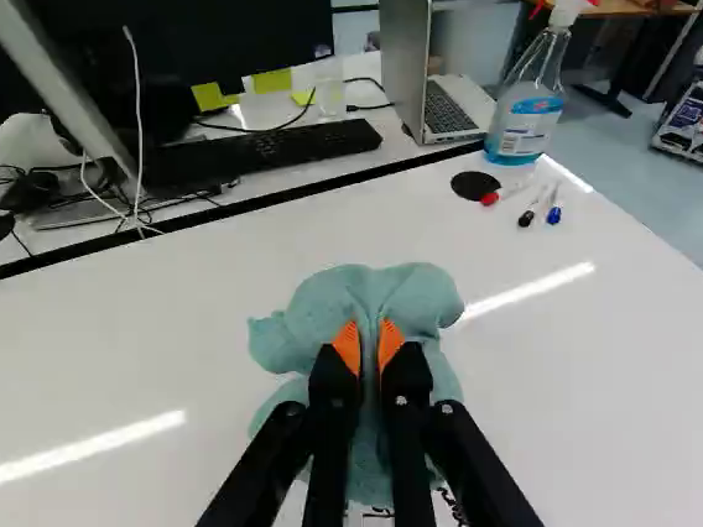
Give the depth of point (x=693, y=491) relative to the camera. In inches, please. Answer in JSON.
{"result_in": 9.3}
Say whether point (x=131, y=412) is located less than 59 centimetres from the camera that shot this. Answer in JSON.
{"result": true}
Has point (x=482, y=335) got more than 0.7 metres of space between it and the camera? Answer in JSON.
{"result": false}
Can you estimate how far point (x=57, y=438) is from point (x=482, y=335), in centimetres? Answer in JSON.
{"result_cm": 47.9}
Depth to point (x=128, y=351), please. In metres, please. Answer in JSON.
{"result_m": 0.363}
